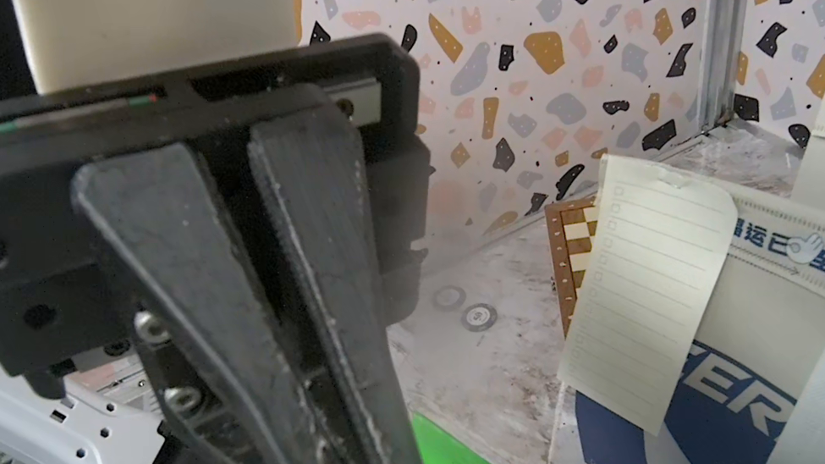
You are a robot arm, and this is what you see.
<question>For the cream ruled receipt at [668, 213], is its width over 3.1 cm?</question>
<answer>yep</answer>
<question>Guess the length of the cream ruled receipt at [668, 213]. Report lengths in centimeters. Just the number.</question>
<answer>13.6</answer>
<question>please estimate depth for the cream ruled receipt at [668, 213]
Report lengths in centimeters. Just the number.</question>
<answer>29.9</answer>
